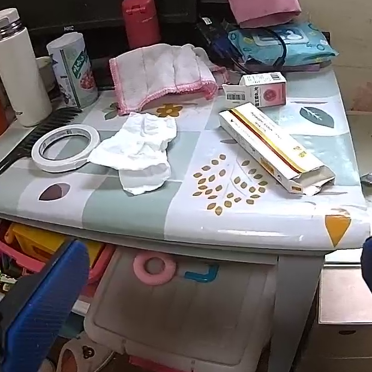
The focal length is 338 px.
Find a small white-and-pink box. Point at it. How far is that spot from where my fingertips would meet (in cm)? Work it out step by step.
Where the fingertips would meet: at (228, 239), depth ≈ 12.9 cm
Small white-and-pink box: at (260, 88), depth ≈ 47.7 cm
Forward = object depth − fingertip depth = 47.7 − 12.9 = 34.8 cm
Right of the fingertips ≈ 4.8 cm
Down from the fingertips ≈ -12.1 cm
Distance = √(forward² + right² + down²) = √(34.8² + 4.8² + (-12.1)²) = 37.2 cm
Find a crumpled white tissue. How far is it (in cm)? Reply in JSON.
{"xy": [140, 152], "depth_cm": 39.6}
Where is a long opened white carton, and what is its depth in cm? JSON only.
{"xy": [273, 148], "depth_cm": 38.0}
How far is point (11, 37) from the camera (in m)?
0.42
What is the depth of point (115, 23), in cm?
57.4
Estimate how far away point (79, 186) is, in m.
0.38
